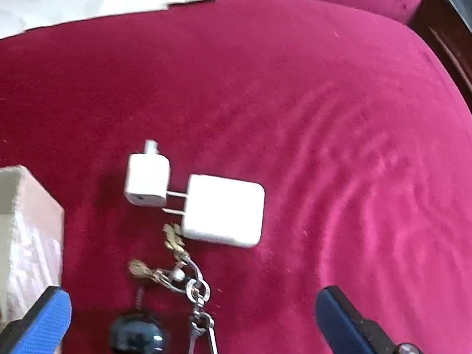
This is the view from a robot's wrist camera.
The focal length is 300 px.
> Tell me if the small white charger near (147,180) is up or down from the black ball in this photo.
Up.
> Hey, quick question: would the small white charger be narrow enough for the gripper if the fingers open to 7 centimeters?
Yes.
